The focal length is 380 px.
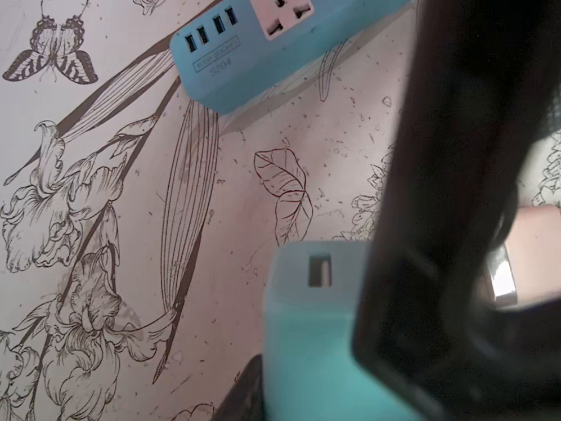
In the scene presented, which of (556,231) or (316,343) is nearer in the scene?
(316,343)

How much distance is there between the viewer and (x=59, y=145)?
33.2 centimetres

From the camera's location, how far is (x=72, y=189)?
324 mm

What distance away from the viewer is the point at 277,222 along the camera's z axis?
0.252 m

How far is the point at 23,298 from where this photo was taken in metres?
0.337

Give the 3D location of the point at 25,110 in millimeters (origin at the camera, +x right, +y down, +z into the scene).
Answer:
(-198, -79, 349)

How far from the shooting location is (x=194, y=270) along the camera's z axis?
0.276m

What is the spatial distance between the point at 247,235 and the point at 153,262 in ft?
0.234

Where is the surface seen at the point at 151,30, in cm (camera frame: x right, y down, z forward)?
(-9.4, -12.9, 30.2)

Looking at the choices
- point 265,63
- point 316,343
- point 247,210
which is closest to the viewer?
point 316,343

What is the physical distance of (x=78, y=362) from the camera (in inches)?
12.28

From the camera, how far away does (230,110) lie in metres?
0.268

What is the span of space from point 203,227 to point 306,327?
210 mm

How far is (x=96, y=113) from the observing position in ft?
1.047

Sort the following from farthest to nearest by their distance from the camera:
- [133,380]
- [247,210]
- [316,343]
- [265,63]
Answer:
1. [133,380]
2. [247,210]
3. [265,63]
4. [316,343]

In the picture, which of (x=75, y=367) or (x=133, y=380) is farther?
(x=75, y=367)

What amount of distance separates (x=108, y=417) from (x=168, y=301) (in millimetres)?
82

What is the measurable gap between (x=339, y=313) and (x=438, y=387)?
0.021m

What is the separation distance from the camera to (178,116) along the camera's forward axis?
0.288 m

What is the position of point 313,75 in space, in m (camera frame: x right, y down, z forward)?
(0.023, -0.084, 0.245)

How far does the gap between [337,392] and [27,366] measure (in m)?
0.321

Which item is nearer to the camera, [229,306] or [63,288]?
[229,306]

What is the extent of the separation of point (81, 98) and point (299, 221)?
20.1cm
